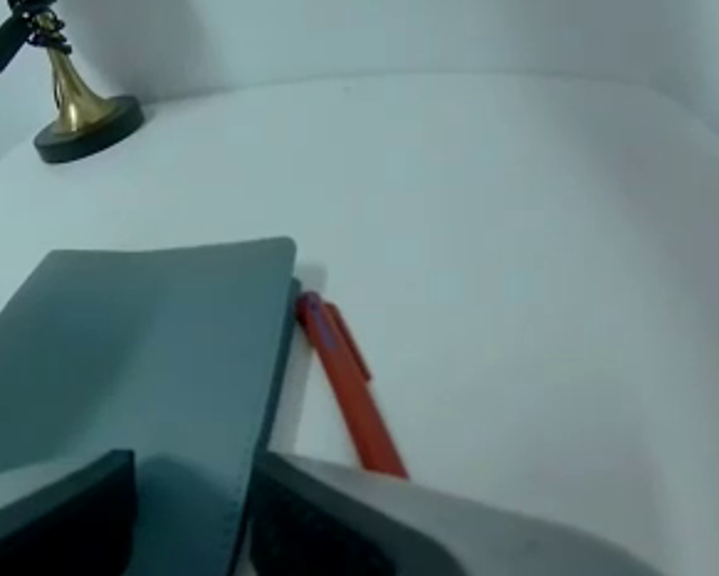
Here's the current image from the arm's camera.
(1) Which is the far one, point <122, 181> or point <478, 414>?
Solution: point <122, 181>
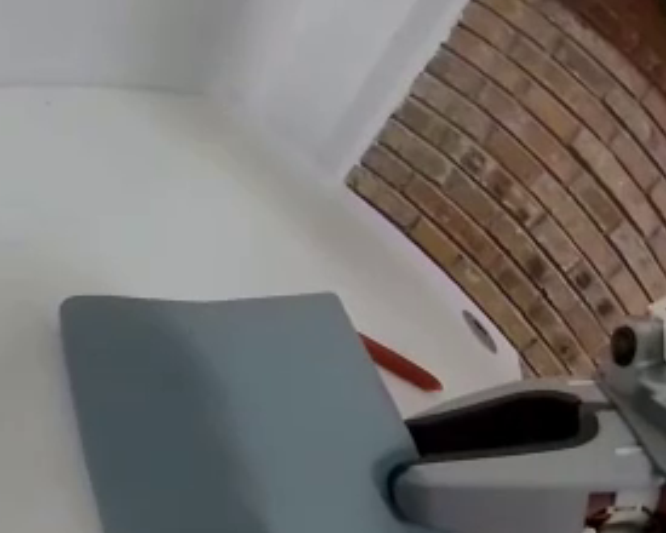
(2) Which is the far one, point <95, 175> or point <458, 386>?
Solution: point <458, 386>
